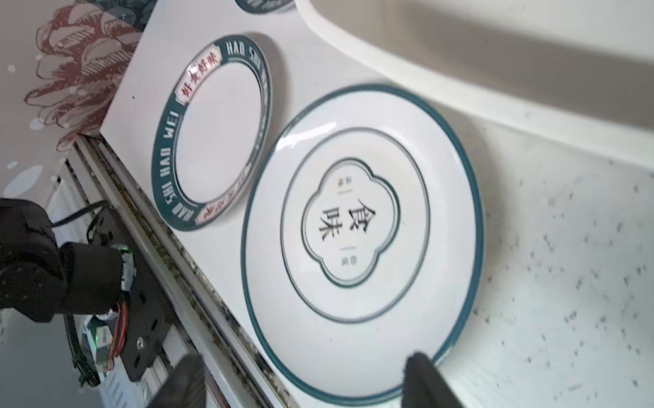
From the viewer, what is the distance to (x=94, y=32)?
59.9 centimetres

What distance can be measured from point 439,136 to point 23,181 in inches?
26.08

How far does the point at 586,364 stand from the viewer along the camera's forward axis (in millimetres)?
202

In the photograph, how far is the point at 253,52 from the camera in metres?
0.372

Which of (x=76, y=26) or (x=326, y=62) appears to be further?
(x=76, y=26)

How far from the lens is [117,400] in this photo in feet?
1.376

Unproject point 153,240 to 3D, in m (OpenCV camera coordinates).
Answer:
(-0.190, 0.034, 0.465)

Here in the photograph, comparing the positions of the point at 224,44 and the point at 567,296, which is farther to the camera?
the point at 224,44

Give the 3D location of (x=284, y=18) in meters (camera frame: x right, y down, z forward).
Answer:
(-0.040, -0.164, 0.378)

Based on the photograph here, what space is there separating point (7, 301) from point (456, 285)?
347 mm

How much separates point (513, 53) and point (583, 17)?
1.38 inches

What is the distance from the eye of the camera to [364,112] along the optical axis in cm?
28.2

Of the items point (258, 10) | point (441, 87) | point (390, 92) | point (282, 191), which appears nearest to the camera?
point (441, 87)

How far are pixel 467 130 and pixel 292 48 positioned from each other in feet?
0.596

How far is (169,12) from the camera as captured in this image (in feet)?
1.754

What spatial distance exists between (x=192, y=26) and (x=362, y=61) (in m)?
0.380

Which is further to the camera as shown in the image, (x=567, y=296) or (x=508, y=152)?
(x=508, y=152)

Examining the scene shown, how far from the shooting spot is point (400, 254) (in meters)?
0.265

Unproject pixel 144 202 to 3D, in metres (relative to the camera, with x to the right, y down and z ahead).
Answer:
(-0.218, -0.004, 0.501)

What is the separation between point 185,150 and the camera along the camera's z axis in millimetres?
425

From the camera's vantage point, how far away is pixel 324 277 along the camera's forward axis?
298mm

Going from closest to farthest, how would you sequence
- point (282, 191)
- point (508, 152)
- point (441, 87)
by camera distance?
point (441, 87), point (508, 152), point (282, 191)

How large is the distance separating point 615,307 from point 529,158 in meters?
0.071
